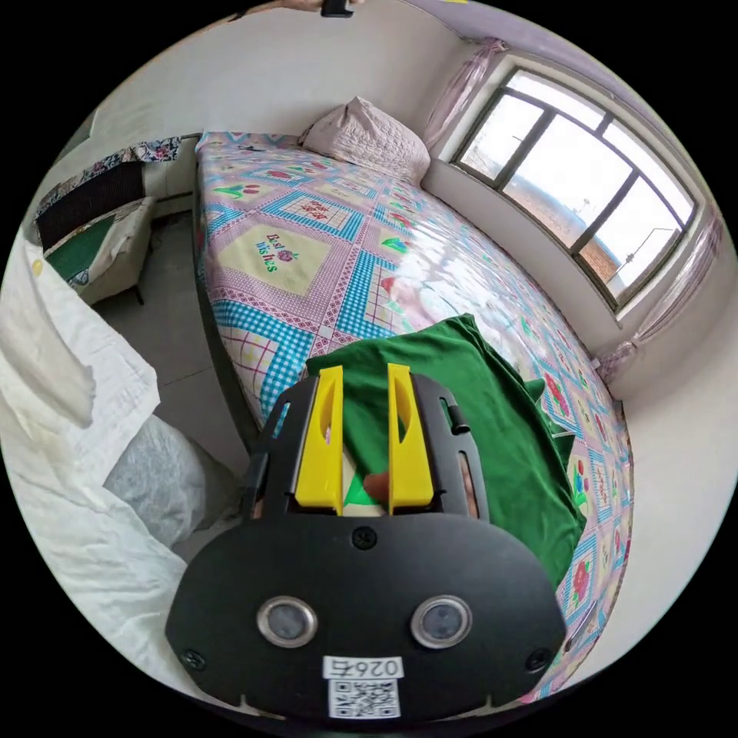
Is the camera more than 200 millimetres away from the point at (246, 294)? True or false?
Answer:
True
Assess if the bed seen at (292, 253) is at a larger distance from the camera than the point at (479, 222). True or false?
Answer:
False
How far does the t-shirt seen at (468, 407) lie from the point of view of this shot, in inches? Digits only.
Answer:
16.0
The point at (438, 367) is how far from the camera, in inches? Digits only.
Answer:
16.8
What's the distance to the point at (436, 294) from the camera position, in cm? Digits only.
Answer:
62.0
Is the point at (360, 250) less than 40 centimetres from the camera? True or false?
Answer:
False
